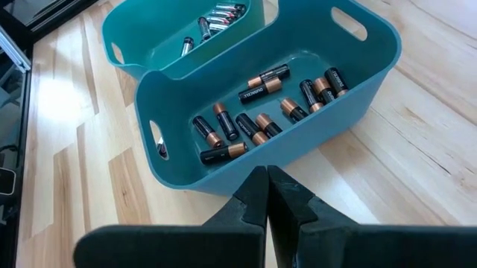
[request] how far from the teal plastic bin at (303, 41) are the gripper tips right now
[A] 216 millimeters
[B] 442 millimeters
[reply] [A]
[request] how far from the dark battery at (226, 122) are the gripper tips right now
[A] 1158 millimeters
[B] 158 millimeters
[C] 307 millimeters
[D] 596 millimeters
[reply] [B]
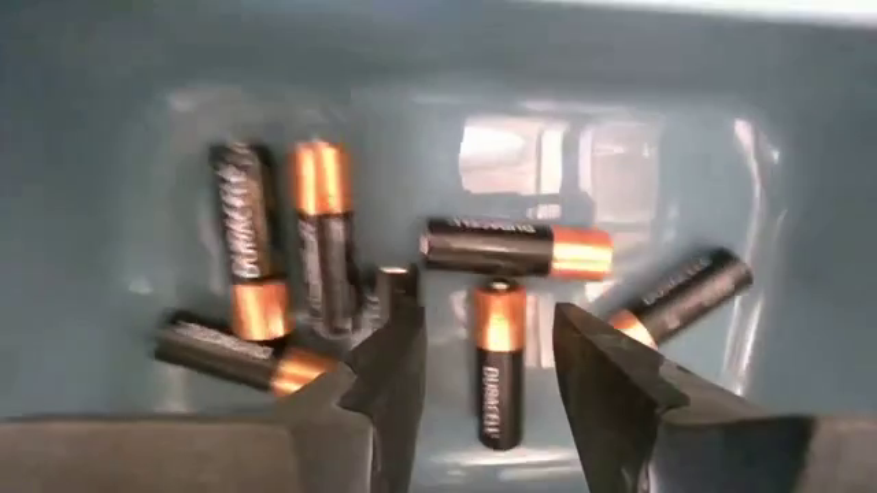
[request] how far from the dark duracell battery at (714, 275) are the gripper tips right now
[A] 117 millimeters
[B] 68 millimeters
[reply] [B]
